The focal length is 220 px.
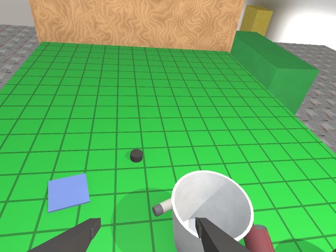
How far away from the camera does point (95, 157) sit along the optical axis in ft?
1.302

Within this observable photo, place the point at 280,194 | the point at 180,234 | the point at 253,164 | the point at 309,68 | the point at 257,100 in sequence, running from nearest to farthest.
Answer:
the point at 180,234
the point at 280,194
the point at 253,164
the point at 257,100
the point at 309,68

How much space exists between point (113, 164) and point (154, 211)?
117 millimetres

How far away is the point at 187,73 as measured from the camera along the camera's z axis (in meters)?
0.733

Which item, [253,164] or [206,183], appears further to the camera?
[253,164]

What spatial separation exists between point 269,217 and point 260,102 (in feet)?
1.217

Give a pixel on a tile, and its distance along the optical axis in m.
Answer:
(67, 193), 0.331 m

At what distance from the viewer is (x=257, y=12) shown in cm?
248.0

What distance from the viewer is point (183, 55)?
2.843 ft

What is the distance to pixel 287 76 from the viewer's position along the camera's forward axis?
147.4 centimetres

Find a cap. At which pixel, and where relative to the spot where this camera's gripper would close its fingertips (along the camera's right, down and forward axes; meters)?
(136, 155), offset (-0.043, -0.009, 0.250)

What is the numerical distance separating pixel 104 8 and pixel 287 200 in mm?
799

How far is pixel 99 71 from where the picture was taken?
668 millimetres

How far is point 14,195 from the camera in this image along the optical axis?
32.2cm

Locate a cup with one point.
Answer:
[210, 204]

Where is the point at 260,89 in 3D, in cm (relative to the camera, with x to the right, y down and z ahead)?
(28.6, -11.2, 69.1)

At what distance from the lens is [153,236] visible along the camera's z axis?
29.7 centimetres

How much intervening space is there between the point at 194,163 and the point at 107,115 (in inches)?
8.78

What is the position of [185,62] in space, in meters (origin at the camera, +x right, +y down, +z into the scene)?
(0.062, -0.230, 0.806)

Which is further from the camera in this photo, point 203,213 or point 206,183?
point 203,213
